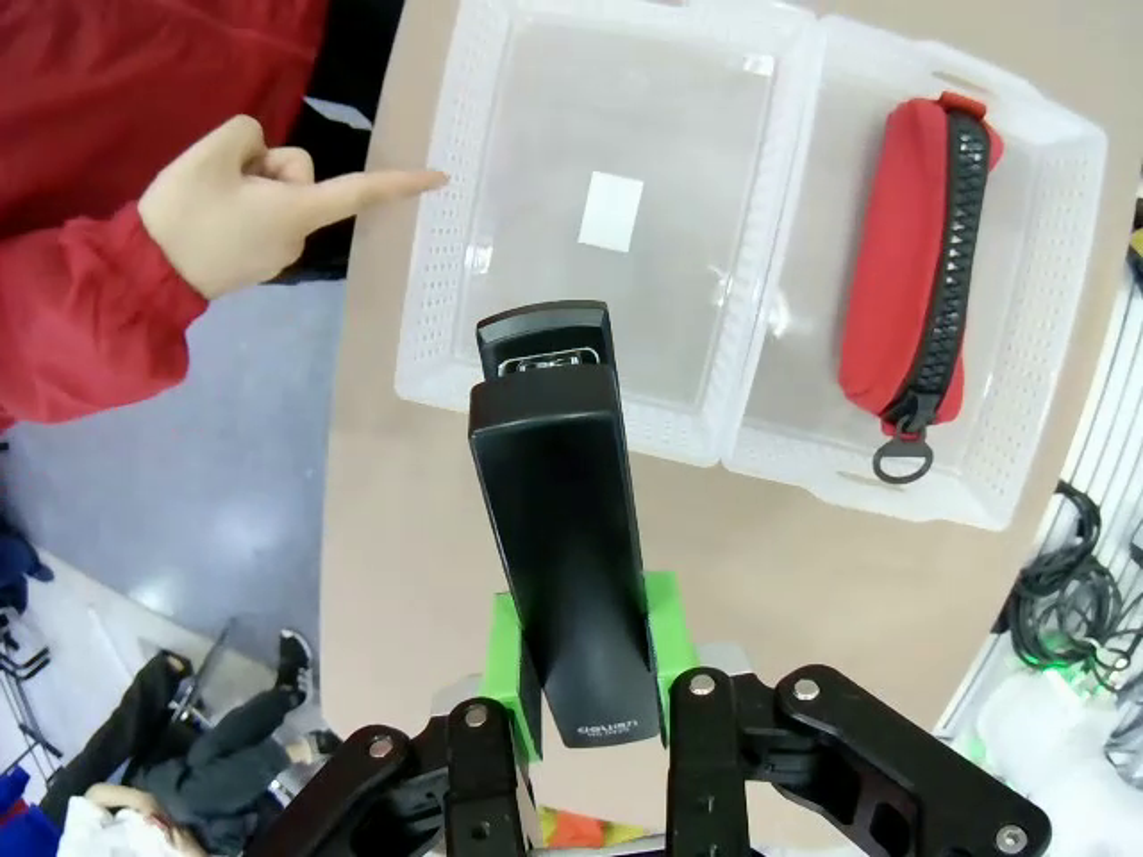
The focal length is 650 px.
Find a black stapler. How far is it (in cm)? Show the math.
Pixel: (563, 538)
Edges: (496, 535), (634, 516)
Apparent size = √((634 - 496)² + (535 - 516)²) = 139 px
True size ≈ 2.5 cm
Depth = focal length · true size / apparent size = 650 · 2.5 / 139 = 11.7 cm
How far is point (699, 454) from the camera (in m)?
0.393
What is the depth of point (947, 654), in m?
0.486
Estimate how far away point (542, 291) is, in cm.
44.9
